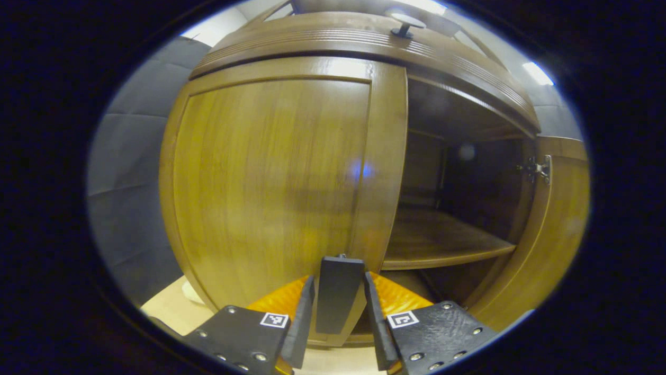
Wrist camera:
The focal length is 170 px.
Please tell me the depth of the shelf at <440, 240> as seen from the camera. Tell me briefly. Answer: Looks like 0.20 meters.
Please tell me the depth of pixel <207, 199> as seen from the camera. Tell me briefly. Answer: Looks like 0.13 meters.
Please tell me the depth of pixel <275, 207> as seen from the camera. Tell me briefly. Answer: Looks like 0.14 meters.
